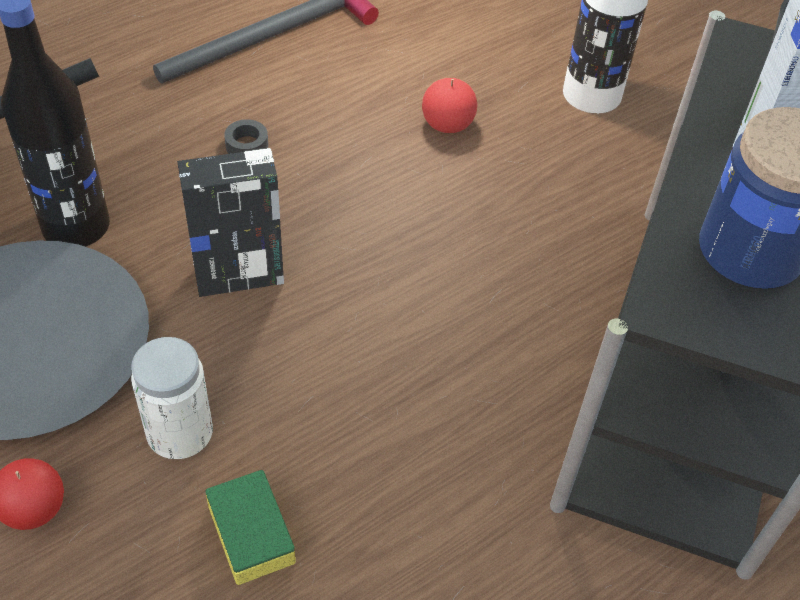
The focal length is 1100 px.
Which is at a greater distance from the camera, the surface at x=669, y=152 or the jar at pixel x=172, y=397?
My answer is the surface at x=669, y=152.
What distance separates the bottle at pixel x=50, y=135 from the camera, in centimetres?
108.3 cm.
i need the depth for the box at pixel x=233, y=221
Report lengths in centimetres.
It's roughly 110.0 cm from the lens.
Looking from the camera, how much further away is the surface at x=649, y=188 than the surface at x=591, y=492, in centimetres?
Close to 27.2 cm.
